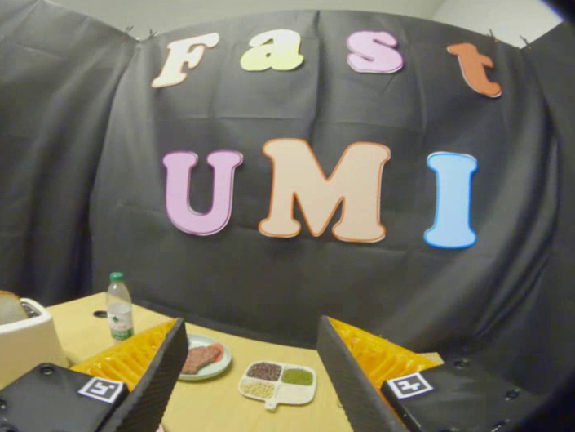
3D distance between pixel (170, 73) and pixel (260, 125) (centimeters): 53
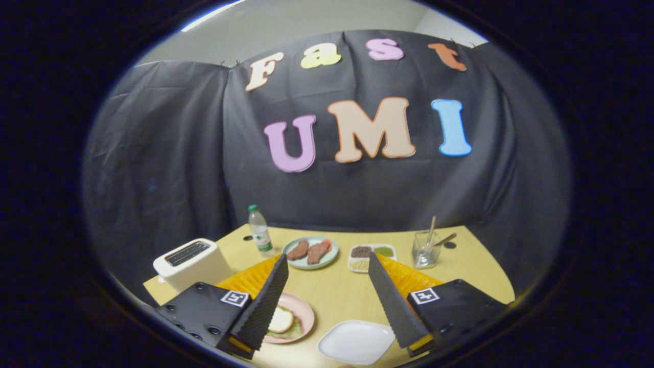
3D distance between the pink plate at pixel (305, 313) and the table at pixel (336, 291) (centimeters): 12
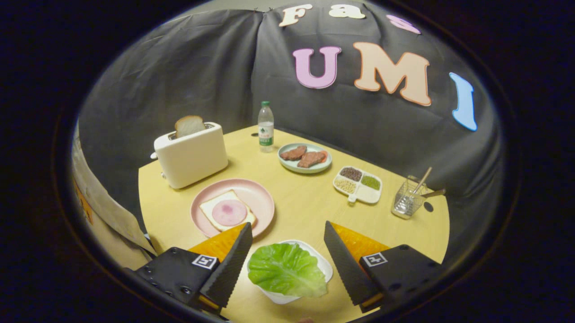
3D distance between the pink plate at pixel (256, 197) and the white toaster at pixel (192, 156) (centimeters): 23
